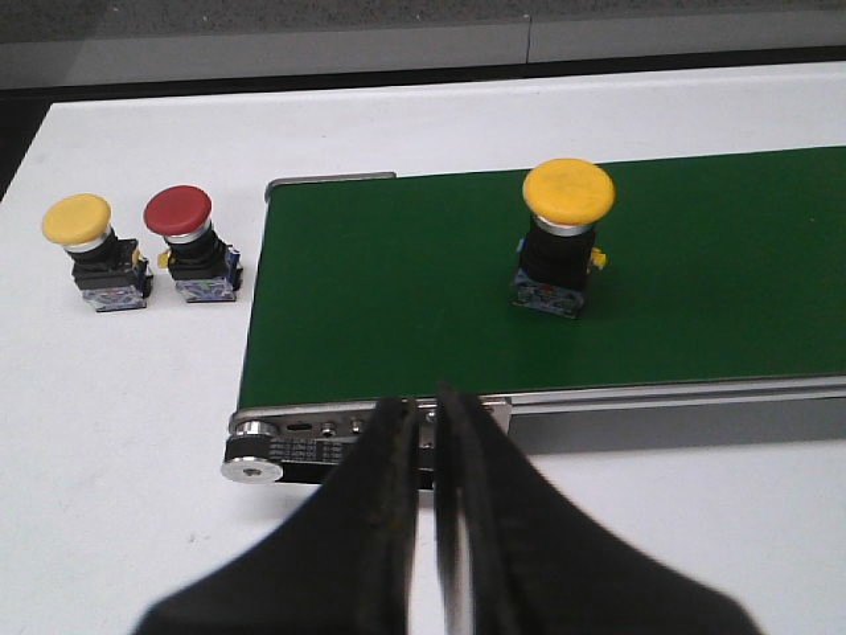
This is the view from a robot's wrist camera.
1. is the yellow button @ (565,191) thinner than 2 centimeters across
nope
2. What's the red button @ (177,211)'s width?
3.7 centimeters
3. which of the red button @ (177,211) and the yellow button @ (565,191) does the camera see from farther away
the red button
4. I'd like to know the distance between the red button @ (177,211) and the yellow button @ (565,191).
22.6 centimeters
